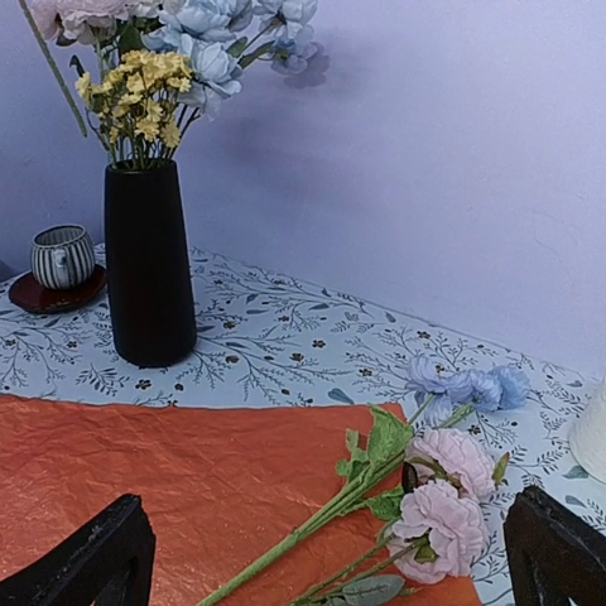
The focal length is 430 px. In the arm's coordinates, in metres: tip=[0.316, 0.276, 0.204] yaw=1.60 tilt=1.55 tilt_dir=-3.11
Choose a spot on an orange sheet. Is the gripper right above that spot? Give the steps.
Orange sheet: at (17, 470)
Where the gripper would land: below the image
Error right in the image ~ -0.249 m
Error up in the image ~ 0.130 m
Image right, in the arm's axes = (cos(yaw), sin(yaw)) = (cos(1.60), sin(1.60)) = (-0.029, 1.000)
Image up, in the arm's axes = (-sin(yaw), cos(yaw)) = (-1.000, -0.029)
Move = error right * image right + error up * image up = -0.249 * (-0.029, 1.000) + 0.130 * (-1.000, -0.029) = (-0.123, -0.253) m
New position = tip + move = (0.316, 0.276) + (-0.123, -0.253) = (0.193, 0.023) m
Length of the move = sqrt((-0.123)**2 + (-0.253)**2) = 0.281 m
Lined up (within 0.02 m)? 0.281 >= 0.02, so no
